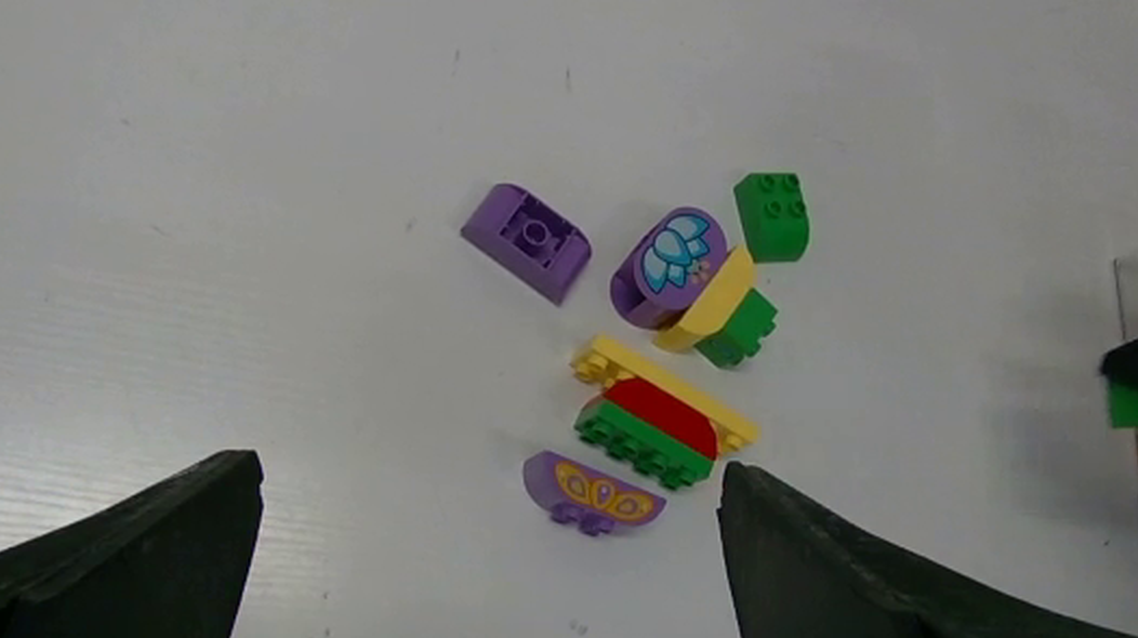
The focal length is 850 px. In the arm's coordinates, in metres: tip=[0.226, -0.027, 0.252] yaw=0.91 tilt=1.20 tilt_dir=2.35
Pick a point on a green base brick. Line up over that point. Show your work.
Green base brick: pixel (609, 427)
Spot straight below the gripper: (336, 576)
Offset right in the image ≈ 0.118 m
Offset up in the image ≈ 0.070 m
Image right, in the arm's axes = (cos(yaw), sin(yaw)) = (cos(0.91), sin(0.91)) = (0.614, 0.790)
Image up, in the arm's axes = (-sin(yaw), cos(yaw)) = (-0.790, 0.614)
Move = offset right × image right + offset up × image up = 0.118 × (0.614, 0.790) + 0.070 × (-0.790, 0.614) = (0.017, 0.136) m
New position = tip + move = (0.226, -0.027) + (0.017, 0.136) = (0.243, 0.109) m
Length of the move = √(0.017² + 0.136²) = 0.137 m
Already lined up (within 0.02 m)? 0.137 ≥ 0.02, so no
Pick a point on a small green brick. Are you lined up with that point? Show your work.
Small green brick: pixel (771, 206)
Spot straight below the gripper: (336, 576)
Offset right in the image ≈ 0.223 m
Offset up in the image ≈ 0.207 m
Image right, in the arm's axes = (cos(yaw), sin(yaw)) = (cos(0.91), sin(0.91)) = (0.614, 0.790)
Image up, in the arm's axes = (-sin(yaw), cos(yaw)) = (-0.790, 0.614)
Move = offset right × image right + offset up × image up = 0.223 × (0.614, 0.790) + 0.207 × (-0.790, 0.614) = (-0.027, 0.303) m
New position = tip + move = (0.226, -0.027) + (-0.027, 0.303) = (0.199, 0.276) m
Length of the move = √((-0.027)² + 0.303²) = 0.304 m
Lined up (within 0.02 m)? 0.304 ≥ 0.02, so no
